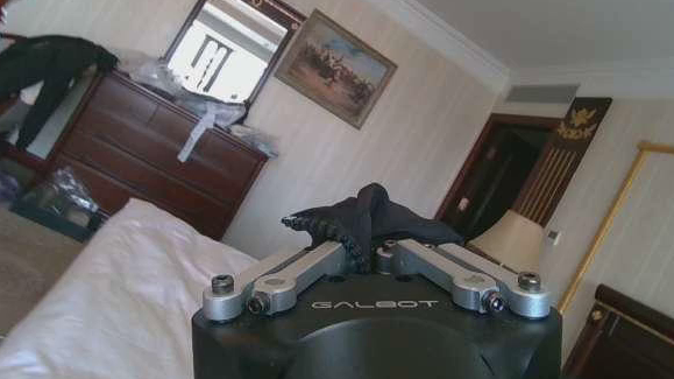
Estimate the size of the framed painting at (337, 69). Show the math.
Real size ≈ 80.3 cm
Endpoints: (294, 42), (378, 95)
Size in the image = √((378 − 294)² + (95 − 42)²) = 99 px
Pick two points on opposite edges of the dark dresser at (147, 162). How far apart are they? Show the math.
Real size ≈ 113.2 cm
Endpoints: (71, 120), (235, 211)
Size in the image = √((235 − 71)² + (211 − 120)²) = 188 px
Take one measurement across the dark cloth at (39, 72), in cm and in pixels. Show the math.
Real size ≈ 39.4 cm
Endpoints: (14, 44), (63, 99)
Size in the image = √((63 − 14)² + (99 − 44)²) = 74 px
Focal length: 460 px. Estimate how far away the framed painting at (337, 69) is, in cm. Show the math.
Depth = focal length × real size / size in the image = 460 × 80.3 / 99 = 373.1 cm
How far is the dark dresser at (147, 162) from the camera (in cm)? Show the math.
Depth = focal length × real size / size in the image = 460 × 113.2 / 188 = 277.0 cm
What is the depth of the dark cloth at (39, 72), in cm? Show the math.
Depth = focal length × real size / size in the image = 460 × 39.4 / 74 = 244.9 cm
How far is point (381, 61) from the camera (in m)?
3.727
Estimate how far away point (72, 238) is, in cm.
246.4
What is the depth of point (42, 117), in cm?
237.8
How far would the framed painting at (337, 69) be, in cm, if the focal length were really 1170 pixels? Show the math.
Depth = focal length × real size / size in the image = 1170 × 80.3 / 99 = 949.0 cm
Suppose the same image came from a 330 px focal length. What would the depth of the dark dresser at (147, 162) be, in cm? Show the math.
Depth = focal length × real size / size in the image = 330 × 113.2 / 188 = 198.7 cm
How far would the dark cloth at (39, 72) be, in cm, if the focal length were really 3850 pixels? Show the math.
Depth = focal length × real size / size in the image = 3850 × 39.4 / 74 = 2049.9 cm
